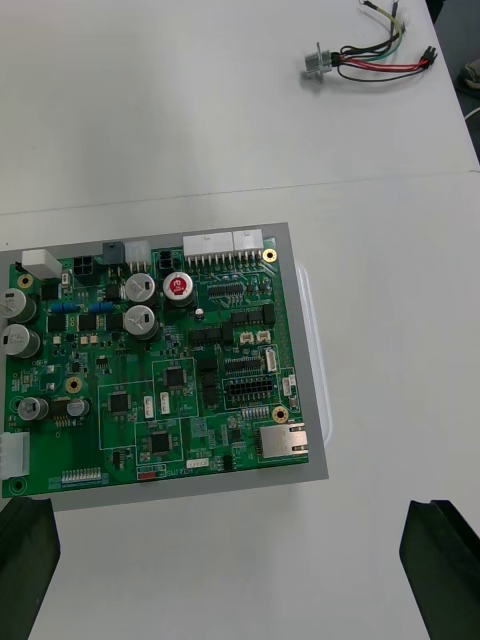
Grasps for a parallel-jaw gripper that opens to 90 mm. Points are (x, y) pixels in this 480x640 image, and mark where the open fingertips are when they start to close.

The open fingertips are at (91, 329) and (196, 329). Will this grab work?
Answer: Yes

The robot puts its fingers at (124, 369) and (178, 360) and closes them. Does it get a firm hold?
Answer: No

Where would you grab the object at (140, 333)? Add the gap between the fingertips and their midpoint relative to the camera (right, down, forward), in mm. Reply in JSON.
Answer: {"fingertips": [[136, 354], [147, 265]], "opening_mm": 57, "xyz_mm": [-56, -7, 241]}

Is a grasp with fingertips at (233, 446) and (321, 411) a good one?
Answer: Yes

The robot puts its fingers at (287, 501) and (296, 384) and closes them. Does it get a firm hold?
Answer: Yes

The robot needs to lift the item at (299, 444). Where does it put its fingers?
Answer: [[280, 405], [287, 480]]

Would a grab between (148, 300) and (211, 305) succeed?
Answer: No

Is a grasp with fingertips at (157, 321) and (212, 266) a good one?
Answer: No

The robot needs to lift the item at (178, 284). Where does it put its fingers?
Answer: [[180, 260], [184, 327]]

